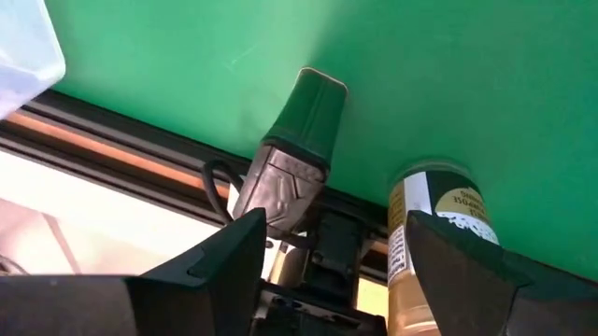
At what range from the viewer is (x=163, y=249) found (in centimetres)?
36.7

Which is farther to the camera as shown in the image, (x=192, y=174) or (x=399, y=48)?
(x=192, y=174)

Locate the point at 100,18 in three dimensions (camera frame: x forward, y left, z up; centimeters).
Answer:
(19.6, 13.2, 10.0)

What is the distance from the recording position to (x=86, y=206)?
0.333 metres

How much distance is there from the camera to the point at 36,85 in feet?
0.643

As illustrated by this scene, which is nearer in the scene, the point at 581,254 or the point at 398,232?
the point at 398,232

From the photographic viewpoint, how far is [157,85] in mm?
220

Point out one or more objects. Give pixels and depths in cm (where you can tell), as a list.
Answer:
- dark wedge-shaped fitting (304, 131): 14.2 cm
- tan-topped spice jar (434, 210)

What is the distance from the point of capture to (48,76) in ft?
0.662

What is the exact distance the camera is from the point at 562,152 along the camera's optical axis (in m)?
0.185

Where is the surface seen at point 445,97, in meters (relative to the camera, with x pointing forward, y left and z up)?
(0.179, -0.085, 0.044)

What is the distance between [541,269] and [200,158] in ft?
0.735

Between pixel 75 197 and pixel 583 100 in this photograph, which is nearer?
pixel 583 100

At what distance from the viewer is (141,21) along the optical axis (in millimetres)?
191

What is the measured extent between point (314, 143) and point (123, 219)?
0.956 ft

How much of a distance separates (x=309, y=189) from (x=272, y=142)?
0.088ft

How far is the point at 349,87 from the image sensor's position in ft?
0.618

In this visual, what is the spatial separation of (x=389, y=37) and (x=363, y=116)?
51 millimetres
